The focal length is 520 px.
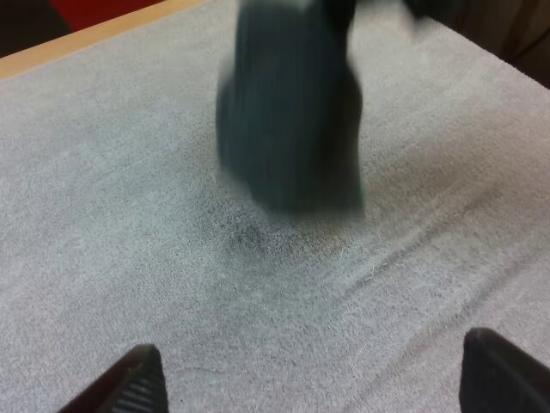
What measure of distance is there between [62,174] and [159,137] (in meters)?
0.093

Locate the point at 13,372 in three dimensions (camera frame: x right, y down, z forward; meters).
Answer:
(-0.199, 0.115, 0.386)

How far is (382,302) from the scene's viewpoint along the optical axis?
0.443m

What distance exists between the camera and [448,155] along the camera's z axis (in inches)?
20.79

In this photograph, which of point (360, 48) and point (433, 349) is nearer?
point (433, 349)

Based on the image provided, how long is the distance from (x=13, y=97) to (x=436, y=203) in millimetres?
417

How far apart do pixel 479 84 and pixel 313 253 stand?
286 millimetres

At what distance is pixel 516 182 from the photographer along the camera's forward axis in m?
0.520

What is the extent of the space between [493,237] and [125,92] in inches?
15.02

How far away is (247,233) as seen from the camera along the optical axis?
1.518 feet

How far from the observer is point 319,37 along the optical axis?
0.299 meters

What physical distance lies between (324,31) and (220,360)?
0.827 feet

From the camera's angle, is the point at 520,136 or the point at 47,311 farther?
the point at 520,136

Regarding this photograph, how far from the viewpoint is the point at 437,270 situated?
0.463 meters

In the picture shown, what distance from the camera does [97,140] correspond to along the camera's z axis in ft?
1.618

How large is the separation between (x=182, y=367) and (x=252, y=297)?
0.254 feet

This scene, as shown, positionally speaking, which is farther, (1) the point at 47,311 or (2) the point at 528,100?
(2) the point at 528,100

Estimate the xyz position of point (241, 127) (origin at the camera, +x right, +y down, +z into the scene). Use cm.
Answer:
(-2.8, -5.7, 33.9)

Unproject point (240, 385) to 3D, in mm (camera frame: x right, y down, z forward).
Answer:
(-34, 129, 398)

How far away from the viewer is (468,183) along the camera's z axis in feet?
1.685

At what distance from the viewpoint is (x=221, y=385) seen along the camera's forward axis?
1.301ft
